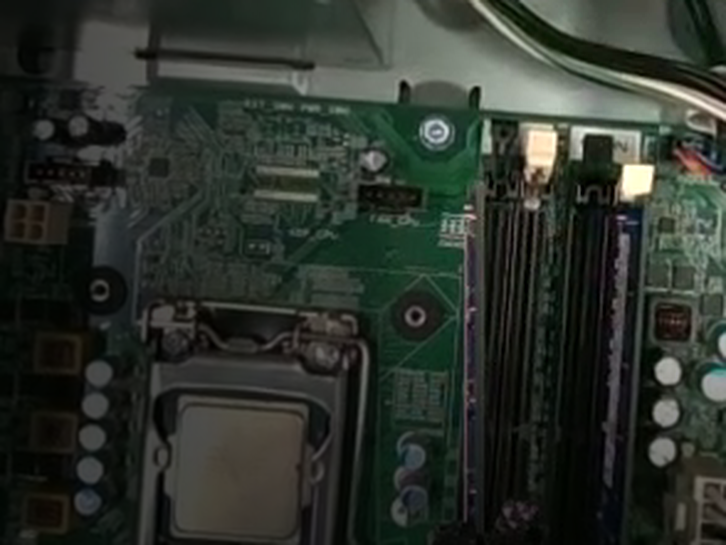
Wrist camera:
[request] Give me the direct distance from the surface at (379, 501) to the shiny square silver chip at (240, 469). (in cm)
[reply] approx. 3.3 centimeters
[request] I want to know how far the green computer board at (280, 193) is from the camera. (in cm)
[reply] approx. 23.4 centimeters
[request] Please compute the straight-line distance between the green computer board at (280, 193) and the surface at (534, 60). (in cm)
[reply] approx. 7.0 centimeters
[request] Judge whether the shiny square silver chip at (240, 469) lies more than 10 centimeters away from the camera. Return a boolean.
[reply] true
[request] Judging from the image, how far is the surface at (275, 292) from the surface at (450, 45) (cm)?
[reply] approx. 7.4 centimeters
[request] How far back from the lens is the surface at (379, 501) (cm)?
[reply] approx. 23.5 centimeters
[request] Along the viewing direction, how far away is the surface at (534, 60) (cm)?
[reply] approx. 23.5 centimeters
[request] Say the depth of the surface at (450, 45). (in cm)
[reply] approx. 23.8 centimeters
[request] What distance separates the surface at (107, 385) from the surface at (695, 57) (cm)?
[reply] approx. 16.2 centimeters
